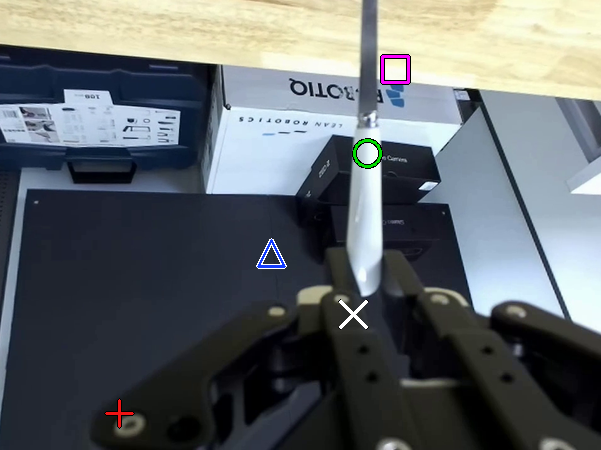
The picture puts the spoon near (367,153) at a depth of 0.16 m.
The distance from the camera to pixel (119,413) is 0.08 m.
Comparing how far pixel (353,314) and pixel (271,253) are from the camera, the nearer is pixel (353,314).
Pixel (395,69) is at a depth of 0.47 m.
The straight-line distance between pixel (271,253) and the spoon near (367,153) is 0.74 m.
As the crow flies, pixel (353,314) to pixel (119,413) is 0.06 m.
